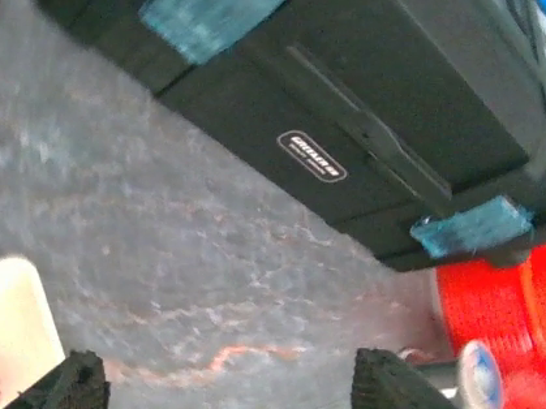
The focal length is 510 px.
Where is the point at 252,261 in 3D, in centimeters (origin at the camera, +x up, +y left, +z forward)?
(-4.0, 1.5, 35.5)

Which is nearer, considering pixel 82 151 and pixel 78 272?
pixel 78 272

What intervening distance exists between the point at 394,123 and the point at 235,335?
167 mm

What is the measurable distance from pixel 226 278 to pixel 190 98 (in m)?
0.121

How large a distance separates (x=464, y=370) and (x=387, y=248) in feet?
0.382

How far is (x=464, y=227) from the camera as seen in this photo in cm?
39.8

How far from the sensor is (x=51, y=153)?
275 millimetres

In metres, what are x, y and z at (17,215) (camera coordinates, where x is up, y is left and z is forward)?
(-0.006, 0.131, 0.250)

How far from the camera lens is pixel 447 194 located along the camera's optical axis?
374 millimetres

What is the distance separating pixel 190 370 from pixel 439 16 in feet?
0.775

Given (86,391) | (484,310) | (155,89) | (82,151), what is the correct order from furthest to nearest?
(484,310) → (155,89) → (82,151) → (86,391)

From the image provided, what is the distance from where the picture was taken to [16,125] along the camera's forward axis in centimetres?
26.5

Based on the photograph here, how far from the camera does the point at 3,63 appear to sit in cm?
27.3

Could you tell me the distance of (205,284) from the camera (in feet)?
1.049

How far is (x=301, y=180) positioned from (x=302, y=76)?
0.106m

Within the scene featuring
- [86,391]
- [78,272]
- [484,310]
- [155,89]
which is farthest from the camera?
[484,310]

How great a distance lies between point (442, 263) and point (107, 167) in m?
0.316

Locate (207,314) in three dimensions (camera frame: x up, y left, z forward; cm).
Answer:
(-6.9, 4.1, 31.4)

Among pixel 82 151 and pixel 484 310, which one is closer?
pixel 82 151

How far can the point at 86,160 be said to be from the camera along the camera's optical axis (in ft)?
0.950

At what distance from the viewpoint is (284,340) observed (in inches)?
13.81

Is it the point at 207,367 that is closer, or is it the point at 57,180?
the point at 57,180

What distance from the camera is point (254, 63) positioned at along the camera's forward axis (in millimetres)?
299
